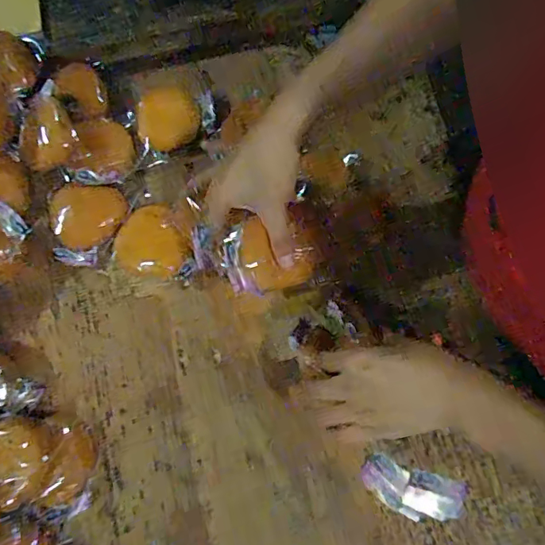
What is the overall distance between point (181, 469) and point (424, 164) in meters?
0.40

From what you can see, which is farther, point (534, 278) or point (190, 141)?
point (190, 141)

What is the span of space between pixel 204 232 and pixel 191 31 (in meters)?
0.29

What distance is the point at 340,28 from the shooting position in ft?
2.04

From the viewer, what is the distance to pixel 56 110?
53.0 centimetres

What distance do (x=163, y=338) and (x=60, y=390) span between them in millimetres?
125

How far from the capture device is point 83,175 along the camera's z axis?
54.6 cm

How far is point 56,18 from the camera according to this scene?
54.9 centimetres

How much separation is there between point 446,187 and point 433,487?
1.059ft

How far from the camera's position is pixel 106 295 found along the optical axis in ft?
1.80

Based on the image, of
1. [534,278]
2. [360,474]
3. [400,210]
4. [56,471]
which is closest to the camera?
[534,278]

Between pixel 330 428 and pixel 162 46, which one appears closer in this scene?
pixel 330 428

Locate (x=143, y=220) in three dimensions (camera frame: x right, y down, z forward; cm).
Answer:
(-15.5, -6.3, 56.0)

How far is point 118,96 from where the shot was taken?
1.862 feet

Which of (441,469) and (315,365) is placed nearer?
(315,365)

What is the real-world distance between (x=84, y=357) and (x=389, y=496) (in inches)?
14.54

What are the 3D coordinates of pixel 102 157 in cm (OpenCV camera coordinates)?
(-20.5, -13.8, 55.3)

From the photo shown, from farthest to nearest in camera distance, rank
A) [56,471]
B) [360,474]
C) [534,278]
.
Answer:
[360,474], [56,471], [534,278]

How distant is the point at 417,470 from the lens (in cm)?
54.6

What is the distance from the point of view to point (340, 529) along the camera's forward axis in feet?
1.75

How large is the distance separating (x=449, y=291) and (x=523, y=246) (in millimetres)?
69

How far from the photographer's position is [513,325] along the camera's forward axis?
39.7 centimetres

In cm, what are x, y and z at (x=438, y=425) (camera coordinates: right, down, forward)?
(13.3, 12.2, 40.1)
